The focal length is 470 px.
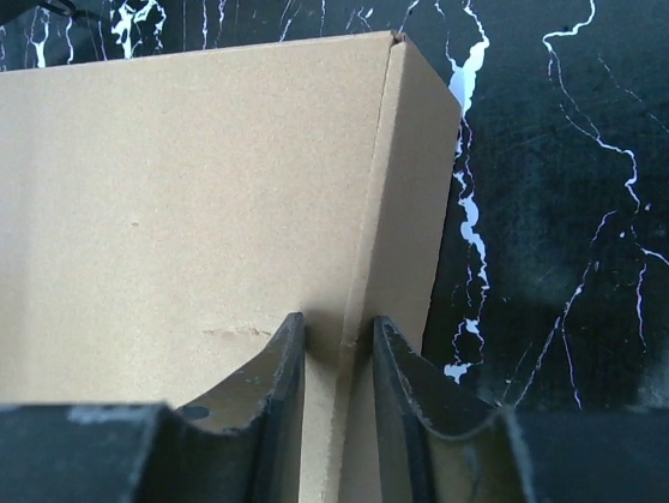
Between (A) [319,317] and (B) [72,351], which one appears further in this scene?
(B) [72,351]

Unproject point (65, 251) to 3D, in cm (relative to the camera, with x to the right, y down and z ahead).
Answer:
(-12.1, 0.0, 21.2)

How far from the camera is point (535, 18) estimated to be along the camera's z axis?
0.175 meters

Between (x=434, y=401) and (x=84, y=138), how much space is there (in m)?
0.194

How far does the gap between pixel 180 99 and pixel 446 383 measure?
144 millimetres

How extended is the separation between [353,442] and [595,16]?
0.549ft

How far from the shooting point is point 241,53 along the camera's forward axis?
16.4 cm

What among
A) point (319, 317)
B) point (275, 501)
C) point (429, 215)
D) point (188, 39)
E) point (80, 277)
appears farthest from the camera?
point (188, 39)

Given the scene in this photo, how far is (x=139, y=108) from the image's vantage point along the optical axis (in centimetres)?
18.8

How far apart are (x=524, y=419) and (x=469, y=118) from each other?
170mm

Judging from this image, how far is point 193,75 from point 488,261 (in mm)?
130

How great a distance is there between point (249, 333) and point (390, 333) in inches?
2.10

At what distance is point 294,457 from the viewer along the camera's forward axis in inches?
4.07

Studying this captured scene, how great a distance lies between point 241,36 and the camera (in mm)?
251

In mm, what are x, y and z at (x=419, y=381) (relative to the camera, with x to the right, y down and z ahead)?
(17, 25, 91)

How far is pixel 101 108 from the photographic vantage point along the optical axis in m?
0.201

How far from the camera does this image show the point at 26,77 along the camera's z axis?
0.772 ft

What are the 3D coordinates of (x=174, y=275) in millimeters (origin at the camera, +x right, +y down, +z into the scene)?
(-59, 9, 176)

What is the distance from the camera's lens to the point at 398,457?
0.262 feet

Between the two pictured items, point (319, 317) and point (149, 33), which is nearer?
point (319, 317)

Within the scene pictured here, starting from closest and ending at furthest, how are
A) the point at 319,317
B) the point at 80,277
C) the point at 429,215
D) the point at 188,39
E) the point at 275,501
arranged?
1. the point at 275,501
2. the point at 319,317
3. the point at 429,215
4. the point at 80,277
5. the point at 188,39

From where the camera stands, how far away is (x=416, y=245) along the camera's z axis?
0.538 ft

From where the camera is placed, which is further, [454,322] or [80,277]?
[80,277]
